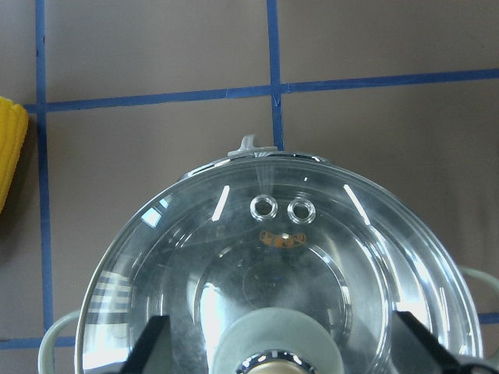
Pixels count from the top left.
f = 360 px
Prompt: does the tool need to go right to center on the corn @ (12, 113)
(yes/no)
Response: no

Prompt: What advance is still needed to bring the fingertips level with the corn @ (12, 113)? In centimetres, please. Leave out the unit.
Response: 19.0

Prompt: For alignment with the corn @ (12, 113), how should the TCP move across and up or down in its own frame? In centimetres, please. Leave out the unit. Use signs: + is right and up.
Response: [-23.8, 11.1]

